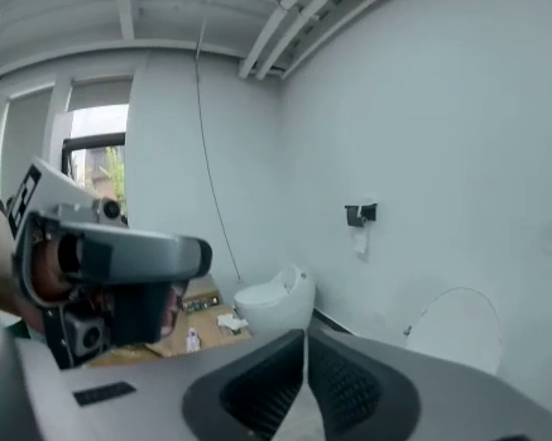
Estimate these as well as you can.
Checking the surface at (258, 186) against the surface at (353, 231), the farther from the camera turns out to be the surface at (258, 186).
Ranking the surface at (153, 205) and the surface at (181, 248) by depth, the farther comes out as the surface at (153, 205).
The surface at (390, 209) has a depth from the camera of ninety-six centimetres.
The camera's distance to the surface at (157, 102) comes out to one hundred fifty-two centimetres.
The camera's distance to the surface at (132, 202) comes out to one hundred forty-eight centimetres.
Measured in 3D, the distance from the surface at (153, 205) to the surface at (132, 202) is nineteen centimetres.
